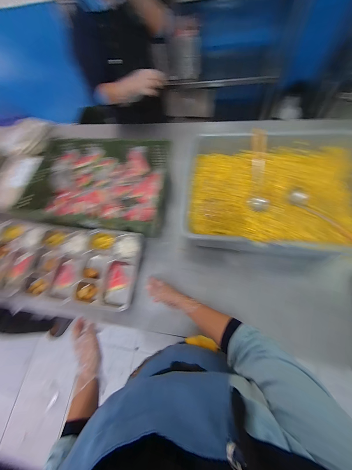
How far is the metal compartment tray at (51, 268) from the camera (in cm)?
70.5
